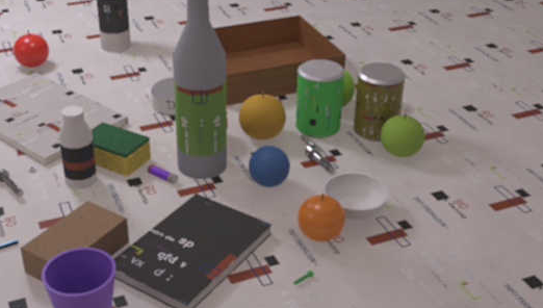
Prompt: Say which is nearer to the lens: the point at (340, 217) or the can at pixel (319, 98). Tell me briefly.
Response: It looks like the point at (340, 217) is nearer.

Prompt: Depth estimate for the bolt at pixel (316, 156), please. Tell me briefly.
Response: 120 centimetres.

Prompt: Camera-to-bottle at pixel (77, 149) range? Tell me briefly.
Response: Close to 110 centimetres.

Prompt: Please report the distance between the lens and the point at (100, 157). Tell me briefly.
Response: Its depth is about 117 centimetres.

Prompt: Answer this for the image: the point at (100, 123) closer to the camera than the book at pixel (190, 252)? Answer yes or no.
Response: no

Prompt: What's the distance from my viewpoint to the point at (125, 114)? Tell me briefly.
Response: Estimated at 132 centimetres.

